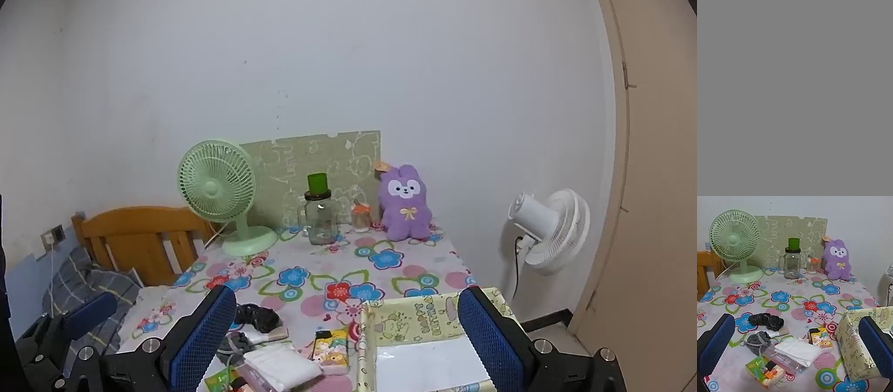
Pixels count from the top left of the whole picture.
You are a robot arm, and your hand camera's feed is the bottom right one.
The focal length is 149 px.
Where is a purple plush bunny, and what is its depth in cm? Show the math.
Location: (837, 259)
Edge pixels: (823, 260), (849, 259)
Apparent span = √((849 - 823)² + (260 - 259)²) = 26 px
Physical span ≈ 13.0 cm
Depth = focal length · physical span / apparent span = 149 · 13.0 / 26 = 74.5 cm
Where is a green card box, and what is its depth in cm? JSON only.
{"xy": [764, 370], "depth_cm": 25.4}
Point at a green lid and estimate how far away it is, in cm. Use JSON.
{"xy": [794, 243], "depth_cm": 64.8}
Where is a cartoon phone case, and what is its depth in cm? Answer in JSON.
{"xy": [820, 338], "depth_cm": 34.9}
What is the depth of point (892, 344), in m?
0.064
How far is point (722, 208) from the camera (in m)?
0.658
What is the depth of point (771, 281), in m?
0.670
